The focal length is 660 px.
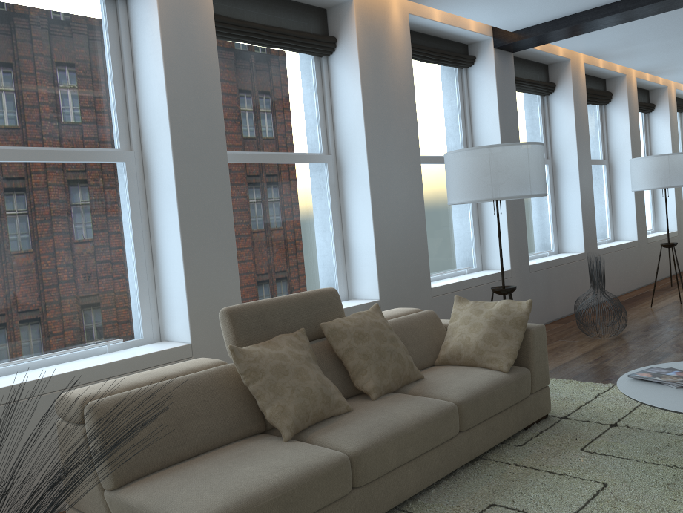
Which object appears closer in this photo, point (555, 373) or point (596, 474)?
point (596, 474)

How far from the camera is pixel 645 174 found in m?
7.30

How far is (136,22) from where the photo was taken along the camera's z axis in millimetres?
3923

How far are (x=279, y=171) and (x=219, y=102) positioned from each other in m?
0.91

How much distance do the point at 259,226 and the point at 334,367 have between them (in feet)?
5.19

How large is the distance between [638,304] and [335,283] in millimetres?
4559

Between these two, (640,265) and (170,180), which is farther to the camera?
(640,265)

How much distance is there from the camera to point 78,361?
360cm

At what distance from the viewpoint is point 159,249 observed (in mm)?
3993

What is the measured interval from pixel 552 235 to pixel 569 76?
193 cm

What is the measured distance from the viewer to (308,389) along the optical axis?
3.00 metres

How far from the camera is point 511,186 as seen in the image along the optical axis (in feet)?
14.3

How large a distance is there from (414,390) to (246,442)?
1.03 m

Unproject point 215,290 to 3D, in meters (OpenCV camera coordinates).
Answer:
(-0.77, 0.21, 3.99)

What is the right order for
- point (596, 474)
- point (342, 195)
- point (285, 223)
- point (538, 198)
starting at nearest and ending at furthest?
point (596, 474)
point (285, 223)
point (342, 195)
point (538, 198)

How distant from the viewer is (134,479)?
2.54 metres

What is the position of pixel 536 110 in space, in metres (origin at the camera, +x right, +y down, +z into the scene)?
(2.37, -1.77, 7.99)

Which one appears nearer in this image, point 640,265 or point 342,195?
point 342,195

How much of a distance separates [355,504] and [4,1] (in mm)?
3116

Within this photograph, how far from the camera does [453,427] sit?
10.5ft

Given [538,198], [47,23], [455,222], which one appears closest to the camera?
[47,23]

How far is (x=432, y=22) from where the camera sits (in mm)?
5838

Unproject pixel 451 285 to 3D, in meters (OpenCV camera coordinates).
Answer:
(0.98, 0.26, 5.86)
